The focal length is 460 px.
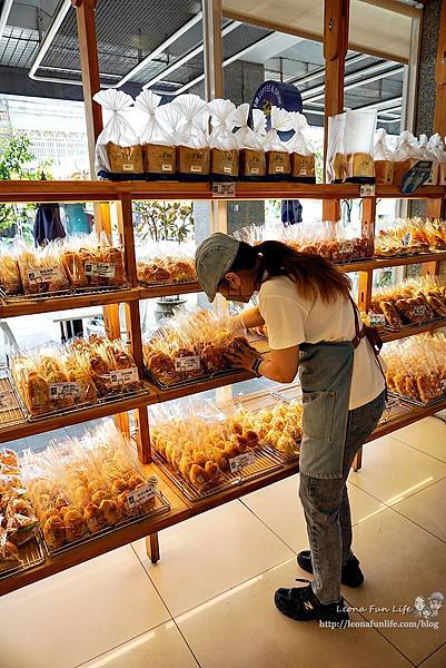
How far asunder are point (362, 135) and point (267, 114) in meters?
0.49

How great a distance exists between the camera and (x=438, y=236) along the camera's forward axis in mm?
2816

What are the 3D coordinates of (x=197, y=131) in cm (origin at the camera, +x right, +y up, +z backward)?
(-10, 79, -179)

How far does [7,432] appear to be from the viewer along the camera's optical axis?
4.93ft

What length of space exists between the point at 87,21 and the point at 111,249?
33.2 inches

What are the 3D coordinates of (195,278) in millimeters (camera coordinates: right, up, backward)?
(-114, 226, -1875)

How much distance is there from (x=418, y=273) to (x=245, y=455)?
2.31m

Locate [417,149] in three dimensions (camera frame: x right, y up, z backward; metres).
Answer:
(1.09, 1.03, -2.55)

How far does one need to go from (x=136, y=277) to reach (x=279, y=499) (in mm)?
1600

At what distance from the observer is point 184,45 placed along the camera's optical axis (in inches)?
109

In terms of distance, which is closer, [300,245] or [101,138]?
[101,138]

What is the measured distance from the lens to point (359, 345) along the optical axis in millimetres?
1663

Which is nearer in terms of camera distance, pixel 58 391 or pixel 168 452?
pixel 58 391

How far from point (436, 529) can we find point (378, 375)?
115 centimetres

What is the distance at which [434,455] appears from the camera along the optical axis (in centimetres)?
303

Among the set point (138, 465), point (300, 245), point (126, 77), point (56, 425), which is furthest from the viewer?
point (126, 77)

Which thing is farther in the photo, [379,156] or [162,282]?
[379,156]

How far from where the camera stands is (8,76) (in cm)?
244

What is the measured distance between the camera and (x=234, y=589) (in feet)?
6.63

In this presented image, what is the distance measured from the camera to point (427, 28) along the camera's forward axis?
3.18m

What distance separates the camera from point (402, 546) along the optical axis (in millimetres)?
2250

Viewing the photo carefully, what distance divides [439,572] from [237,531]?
0.96 metres

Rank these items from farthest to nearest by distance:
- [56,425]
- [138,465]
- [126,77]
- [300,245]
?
[126,77] > [300,245] > [138,465] > [56,425]
